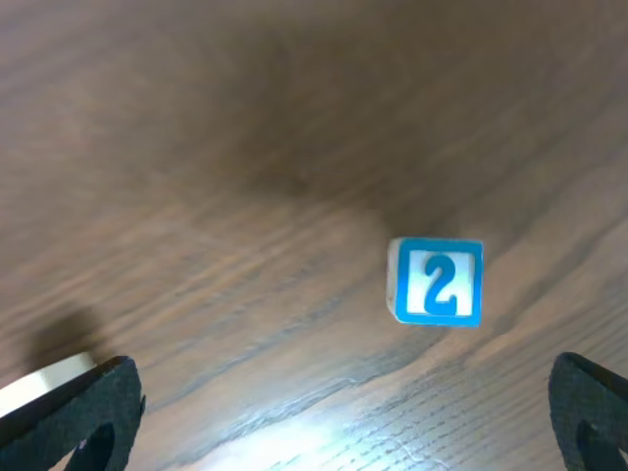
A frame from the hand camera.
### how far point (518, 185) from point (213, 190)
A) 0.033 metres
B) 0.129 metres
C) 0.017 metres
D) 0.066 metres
B)

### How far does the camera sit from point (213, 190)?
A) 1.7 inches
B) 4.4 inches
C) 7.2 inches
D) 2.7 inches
C)

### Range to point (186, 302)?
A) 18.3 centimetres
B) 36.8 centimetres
A)

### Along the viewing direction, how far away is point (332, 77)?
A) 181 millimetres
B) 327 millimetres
A)

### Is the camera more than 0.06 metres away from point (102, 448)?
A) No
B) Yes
B)

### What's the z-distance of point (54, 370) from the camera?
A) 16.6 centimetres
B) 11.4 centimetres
A)

